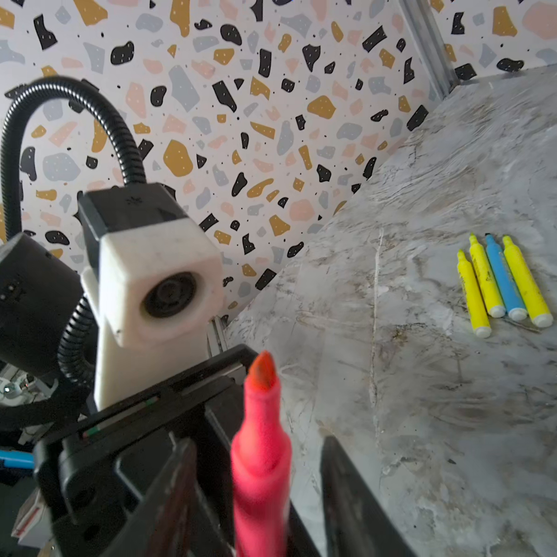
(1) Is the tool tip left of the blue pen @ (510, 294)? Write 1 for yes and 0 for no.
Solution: 1
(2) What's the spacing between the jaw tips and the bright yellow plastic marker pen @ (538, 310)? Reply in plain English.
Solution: It's 33.9 cm.
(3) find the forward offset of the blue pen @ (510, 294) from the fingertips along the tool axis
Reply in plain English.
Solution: About 21.6 cm, forward only.
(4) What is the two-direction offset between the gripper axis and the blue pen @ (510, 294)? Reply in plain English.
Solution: You'd move 26.5 cm right and 7.5 cm down.
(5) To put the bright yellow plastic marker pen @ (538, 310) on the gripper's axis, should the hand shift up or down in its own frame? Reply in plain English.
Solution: It's down in the gripper's frame.
